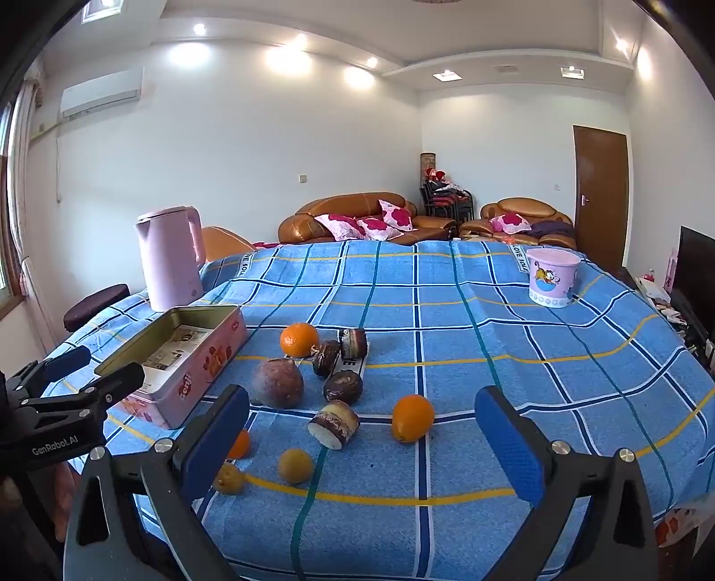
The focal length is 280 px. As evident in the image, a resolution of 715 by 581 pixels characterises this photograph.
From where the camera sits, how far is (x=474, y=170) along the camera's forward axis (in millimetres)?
3672

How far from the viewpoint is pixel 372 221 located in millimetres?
2783

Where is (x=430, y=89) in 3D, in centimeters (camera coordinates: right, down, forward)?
(119.1, -374.4, 349.7)

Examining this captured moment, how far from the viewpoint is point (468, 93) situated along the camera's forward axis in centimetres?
316.8

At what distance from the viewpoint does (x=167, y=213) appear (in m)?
0.430

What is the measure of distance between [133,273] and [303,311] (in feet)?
7.107

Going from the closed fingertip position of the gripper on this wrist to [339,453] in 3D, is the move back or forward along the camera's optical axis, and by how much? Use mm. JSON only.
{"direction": "forward", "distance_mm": 64}

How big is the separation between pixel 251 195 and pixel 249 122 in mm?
774

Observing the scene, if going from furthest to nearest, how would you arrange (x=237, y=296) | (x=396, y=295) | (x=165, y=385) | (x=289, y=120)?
(x=289, y=120), (x=237, y=296), (x=396, y=295), (x=165, y=385)

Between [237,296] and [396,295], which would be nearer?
[396,295]

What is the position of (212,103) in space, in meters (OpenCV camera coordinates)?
(-1.360, -1.870, 1.717)

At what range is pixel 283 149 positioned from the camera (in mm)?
2431

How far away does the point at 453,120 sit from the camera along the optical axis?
139.47 inches

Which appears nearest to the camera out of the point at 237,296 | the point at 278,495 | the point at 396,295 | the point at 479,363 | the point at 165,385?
the point at 278,495

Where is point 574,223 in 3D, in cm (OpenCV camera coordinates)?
(309.1, -121.9, 292.6)

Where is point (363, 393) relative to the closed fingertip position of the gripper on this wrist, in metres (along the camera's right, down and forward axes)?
(0.002, 0.047, 0.126)

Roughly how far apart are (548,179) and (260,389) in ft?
14.367

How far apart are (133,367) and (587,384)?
1.321 feet

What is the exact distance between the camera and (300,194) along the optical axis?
2731 millimetres

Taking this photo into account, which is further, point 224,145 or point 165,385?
point 224,145

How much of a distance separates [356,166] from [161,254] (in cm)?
324.8

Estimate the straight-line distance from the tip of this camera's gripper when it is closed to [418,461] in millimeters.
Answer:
103

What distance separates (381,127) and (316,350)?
13.212 ft

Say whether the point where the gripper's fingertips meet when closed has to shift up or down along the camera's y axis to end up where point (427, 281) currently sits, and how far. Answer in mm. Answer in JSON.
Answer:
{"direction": "up", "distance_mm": 85}

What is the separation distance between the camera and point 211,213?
82.25 inches

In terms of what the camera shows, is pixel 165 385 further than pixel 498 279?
No

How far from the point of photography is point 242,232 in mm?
2374
